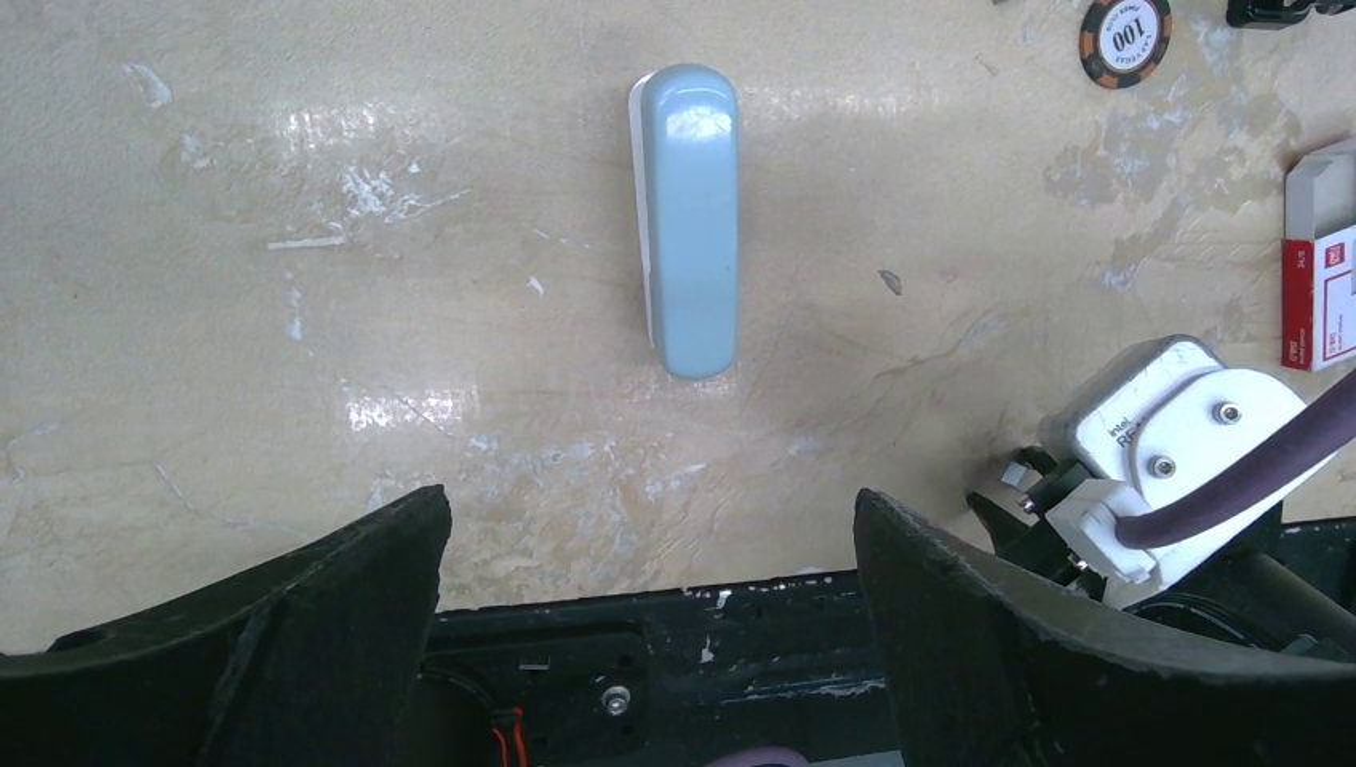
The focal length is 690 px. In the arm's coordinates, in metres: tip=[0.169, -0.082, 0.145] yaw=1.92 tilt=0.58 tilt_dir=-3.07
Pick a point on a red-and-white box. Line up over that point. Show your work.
Red-and-white box: pixel (1320, 182)
Going straight down, the gripper lands at: (605, 355)
Offset right in the image ≈ 0.319 m
Offset up in the image ≈ 0.071 m
Image right, in the arm's axes = (cos(yaw), sin(yaw)) = (cos(1.92), sin(1.92)) = (-0.342, 0.940)
Image up, in the arm's axes = (-sin(yaw), cos(yaw)) = (-0.940, -0.342)
Move = offset right × image right + offset up × image up = 0.319 × (-0.342, 0.940) + 0.071 × (-0.940, -0.342) = (-0.176, 0.276) m
Target = tip + move = (0.169, -0.082) + (-0.176, 0.276) = (-0.007, 0.194) m
Length of the move = √((-0.176)² + 0.276²) = 0.327 m
Lined up already (within 0.02 m)? 0.327 ≥ 0.02, so no
